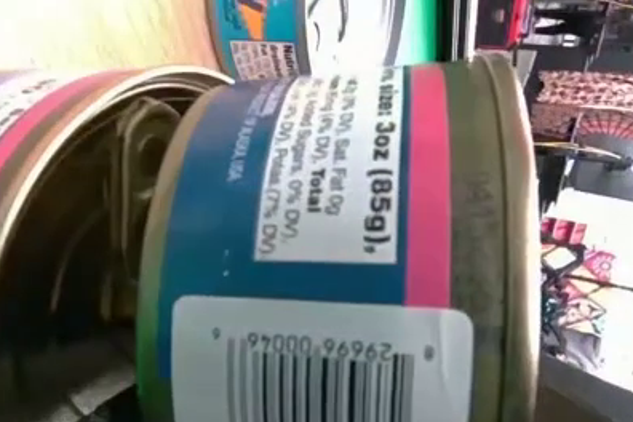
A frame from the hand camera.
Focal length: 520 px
Prompt: How do I reposition the tool tip sideways and up or down so it's aimed at the blue-and-pink tin at pixel [331, 315]? No need to be exact.
Response: 1 centimeter to the left, then 3 centimeters up

